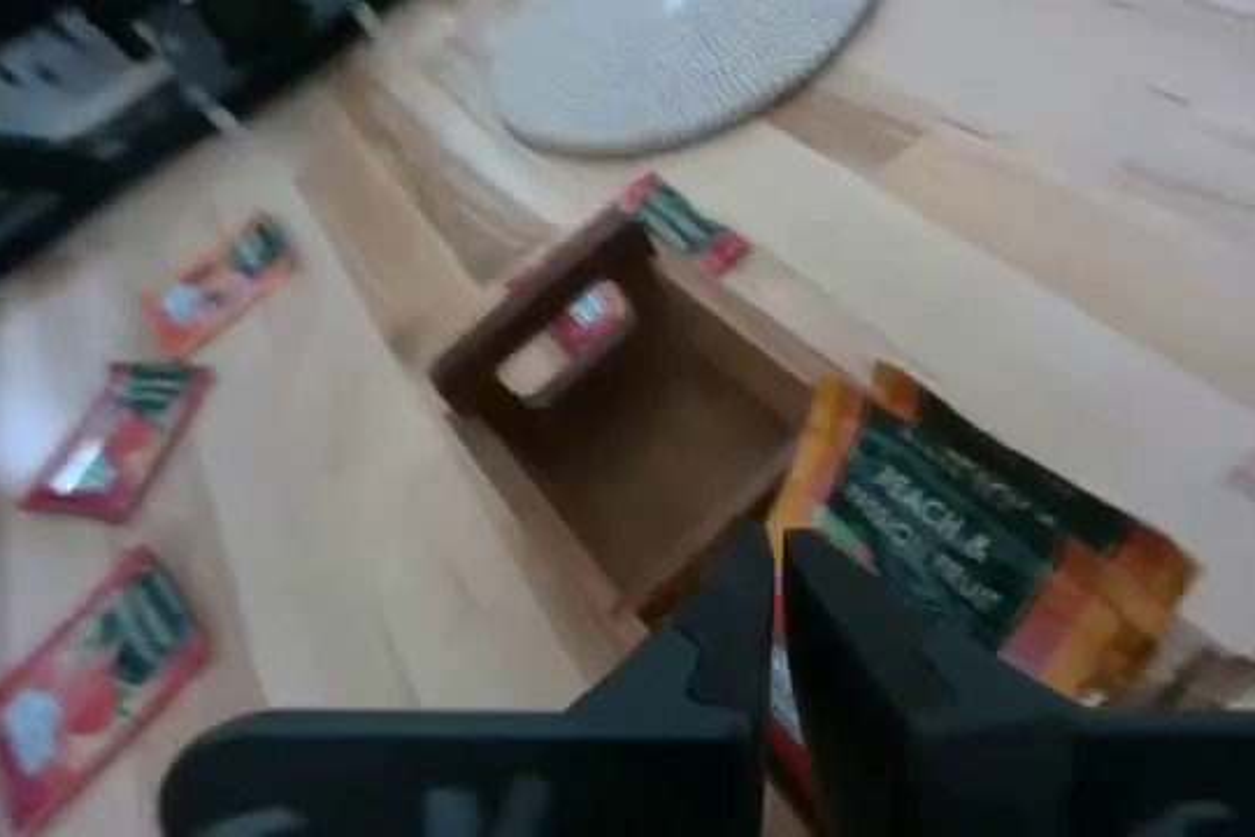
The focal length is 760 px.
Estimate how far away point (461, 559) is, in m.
0.24
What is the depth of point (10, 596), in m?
0.29
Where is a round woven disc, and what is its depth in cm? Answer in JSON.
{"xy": [624, 77], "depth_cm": 34.0}
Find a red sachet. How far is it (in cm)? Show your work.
Position in the image: (103, 466)
Edges: (74, 511), (166, 364)
Apparent span = √((166 - 74)² + (511 - 364)²) = 173 px
Physical span ≈ 7.3 cm
Distance = focal length · physical span / apparent span = 760 · 7.3 / 173 = 32.1 cm
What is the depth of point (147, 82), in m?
0.49
